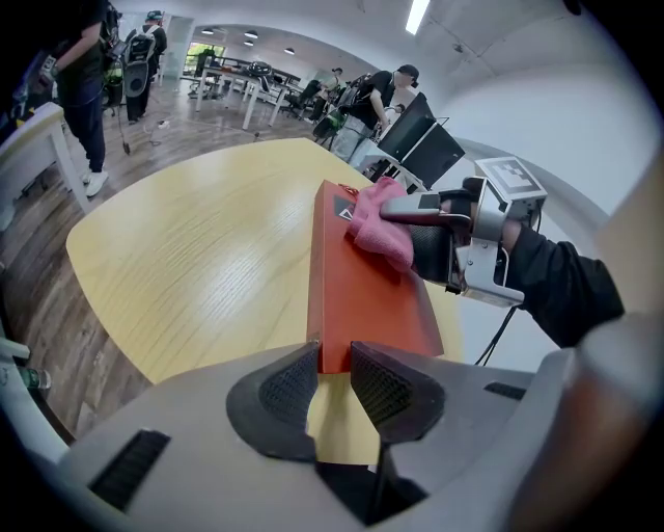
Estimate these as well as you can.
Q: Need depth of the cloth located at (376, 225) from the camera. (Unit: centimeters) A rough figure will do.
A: 18 centimeters
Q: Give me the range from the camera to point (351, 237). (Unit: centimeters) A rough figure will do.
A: 19 centimeters
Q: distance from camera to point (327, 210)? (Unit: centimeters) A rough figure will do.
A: 19 centimeters
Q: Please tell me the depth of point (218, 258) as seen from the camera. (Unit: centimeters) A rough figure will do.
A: 13 centimeters
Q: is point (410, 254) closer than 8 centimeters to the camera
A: No
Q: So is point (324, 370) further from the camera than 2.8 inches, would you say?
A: Yes
